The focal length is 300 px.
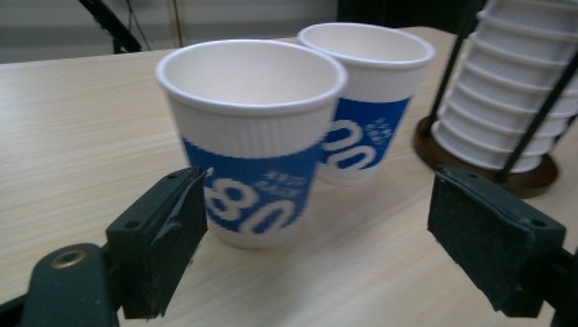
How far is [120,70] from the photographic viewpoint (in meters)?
0.344

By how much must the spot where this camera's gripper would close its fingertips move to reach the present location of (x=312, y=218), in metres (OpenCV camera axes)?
(0.005, 0.026, 0.070)

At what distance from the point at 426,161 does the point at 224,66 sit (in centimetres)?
17.0

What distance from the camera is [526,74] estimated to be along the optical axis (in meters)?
0.175

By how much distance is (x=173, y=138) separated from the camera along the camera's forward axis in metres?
0.242

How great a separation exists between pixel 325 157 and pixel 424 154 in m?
0.095

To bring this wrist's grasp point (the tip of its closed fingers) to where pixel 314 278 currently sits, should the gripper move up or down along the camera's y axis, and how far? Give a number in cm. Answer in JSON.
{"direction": "down", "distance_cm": 5.1}

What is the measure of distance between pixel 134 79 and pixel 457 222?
346 millimetres

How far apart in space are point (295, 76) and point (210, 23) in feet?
5.111

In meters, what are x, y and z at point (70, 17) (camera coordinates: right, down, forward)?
(-0.885, -0.593, 1.185)

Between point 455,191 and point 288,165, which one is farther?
point 288,165

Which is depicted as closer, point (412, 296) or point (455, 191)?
point (455, 191)

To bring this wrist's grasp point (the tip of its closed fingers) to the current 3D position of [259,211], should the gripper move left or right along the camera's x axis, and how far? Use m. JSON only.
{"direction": "left", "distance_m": 0.024}

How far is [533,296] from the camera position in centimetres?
6.6

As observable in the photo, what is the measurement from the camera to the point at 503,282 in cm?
6.8

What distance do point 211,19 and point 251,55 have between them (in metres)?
1.545

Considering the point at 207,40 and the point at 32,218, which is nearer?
the point at 32,218

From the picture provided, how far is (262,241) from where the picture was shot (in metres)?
0.156

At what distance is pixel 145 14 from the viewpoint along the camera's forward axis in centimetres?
132.4

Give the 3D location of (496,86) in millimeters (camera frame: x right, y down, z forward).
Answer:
(133, -49, 188)

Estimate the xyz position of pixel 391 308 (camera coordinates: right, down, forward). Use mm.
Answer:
(49, 69, 140)

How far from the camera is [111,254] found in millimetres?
64

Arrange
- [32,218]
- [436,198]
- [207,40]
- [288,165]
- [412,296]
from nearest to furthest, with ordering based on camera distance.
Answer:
1. [436,198]
2. [288,165]
3. [412,296]
4. [32,218]
5. [207,40]

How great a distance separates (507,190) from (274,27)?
1.732m

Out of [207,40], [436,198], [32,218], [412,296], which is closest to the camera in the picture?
[436,198]

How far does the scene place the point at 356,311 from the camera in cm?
13.8

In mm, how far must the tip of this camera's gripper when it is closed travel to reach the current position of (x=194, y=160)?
54
